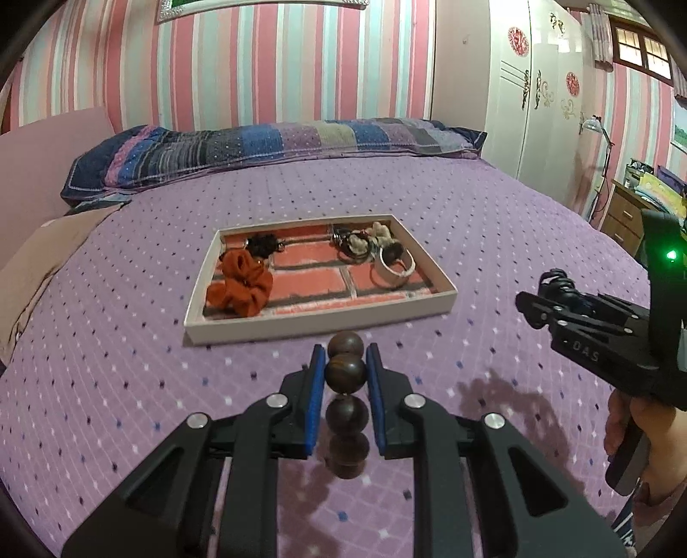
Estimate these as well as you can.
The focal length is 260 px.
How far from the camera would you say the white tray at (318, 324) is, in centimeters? roughly 29.0 cm
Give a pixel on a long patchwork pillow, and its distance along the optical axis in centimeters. (275, 148), 97.5 cm
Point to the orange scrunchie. (241, 286)
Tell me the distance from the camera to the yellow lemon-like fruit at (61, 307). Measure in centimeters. not in this picture
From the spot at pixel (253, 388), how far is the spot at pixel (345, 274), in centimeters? roughly 21.8 cm
